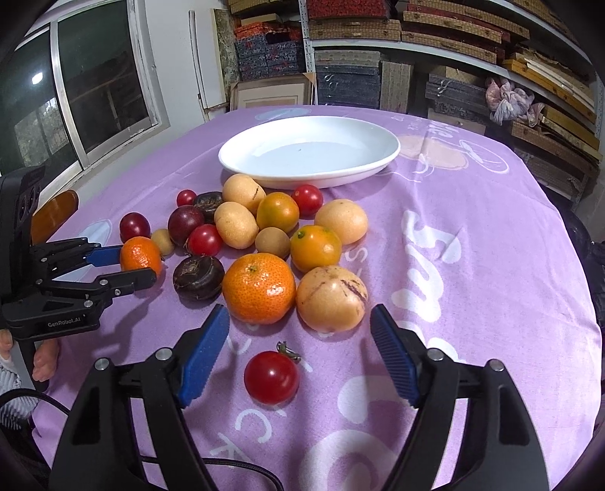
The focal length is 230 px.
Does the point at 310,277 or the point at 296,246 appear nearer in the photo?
the point at 310,277

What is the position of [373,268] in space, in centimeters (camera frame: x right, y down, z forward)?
(5.9, 1.6, 17.8)

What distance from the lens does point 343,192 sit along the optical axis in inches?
10.18

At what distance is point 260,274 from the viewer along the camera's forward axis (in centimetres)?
13.8

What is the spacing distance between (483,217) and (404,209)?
115 mm

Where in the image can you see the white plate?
(378, 159)

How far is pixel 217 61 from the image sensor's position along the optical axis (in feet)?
3.885

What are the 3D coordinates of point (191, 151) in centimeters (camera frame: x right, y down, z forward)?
(-24.0, -21.7, 44.5)

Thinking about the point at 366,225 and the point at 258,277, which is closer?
the point at 258,277

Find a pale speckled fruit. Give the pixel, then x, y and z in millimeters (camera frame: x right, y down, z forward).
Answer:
(331, 297), at (19, 28, 130)

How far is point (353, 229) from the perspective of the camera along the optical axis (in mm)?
187

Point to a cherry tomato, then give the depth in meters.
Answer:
(271, 377), 0.105 meters

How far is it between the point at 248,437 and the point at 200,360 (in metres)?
0.078

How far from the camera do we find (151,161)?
461mm

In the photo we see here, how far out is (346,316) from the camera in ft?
0.427

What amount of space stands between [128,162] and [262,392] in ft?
4.799

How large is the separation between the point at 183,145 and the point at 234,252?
0.458 meters

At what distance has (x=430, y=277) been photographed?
163 mm

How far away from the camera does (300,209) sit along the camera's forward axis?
22.1cm
